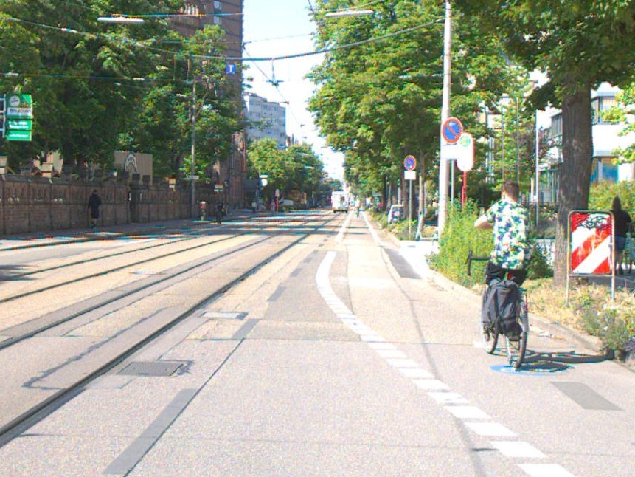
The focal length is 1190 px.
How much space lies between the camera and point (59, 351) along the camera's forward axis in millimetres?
11943

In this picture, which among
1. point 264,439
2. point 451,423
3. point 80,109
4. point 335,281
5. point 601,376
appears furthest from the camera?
point 80,109

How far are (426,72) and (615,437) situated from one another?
1710 inches

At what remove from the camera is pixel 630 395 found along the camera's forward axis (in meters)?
9.97

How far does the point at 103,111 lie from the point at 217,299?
165ft

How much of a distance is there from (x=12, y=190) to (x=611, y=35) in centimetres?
3320

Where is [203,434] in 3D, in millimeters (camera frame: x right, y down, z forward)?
(-731, 1193, 7660)

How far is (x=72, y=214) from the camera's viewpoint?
55.3 meters

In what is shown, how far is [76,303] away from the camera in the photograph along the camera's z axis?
17197mm

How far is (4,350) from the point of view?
1202 centimetres

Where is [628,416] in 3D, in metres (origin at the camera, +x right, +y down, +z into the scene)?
(2.21, 1.21, 8.72)

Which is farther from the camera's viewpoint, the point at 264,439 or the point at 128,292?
the point at 128,292

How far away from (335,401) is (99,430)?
2.00 m

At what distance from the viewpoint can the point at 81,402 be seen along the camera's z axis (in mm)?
8897

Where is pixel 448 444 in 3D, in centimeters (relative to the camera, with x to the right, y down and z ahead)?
(81, 123, 758)

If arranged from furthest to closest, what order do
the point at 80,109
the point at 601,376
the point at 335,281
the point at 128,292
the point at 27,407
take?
the point at 80,109 → the point at 335,281 → the point at 128,292 → the point at 601,376 → the point at 27,407

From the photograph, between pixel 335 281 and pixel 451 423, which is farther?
pixel 335 281

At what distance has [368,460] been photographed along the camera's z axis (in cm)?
703

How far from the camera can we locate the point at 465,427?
8.14 m

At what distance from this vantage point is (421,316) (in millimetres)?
16422

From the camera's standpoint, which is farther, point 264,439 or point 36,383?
point 36,383

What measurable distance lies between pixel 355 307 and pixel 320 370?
6.88 metres

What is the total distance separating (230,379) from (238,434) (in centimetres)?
243
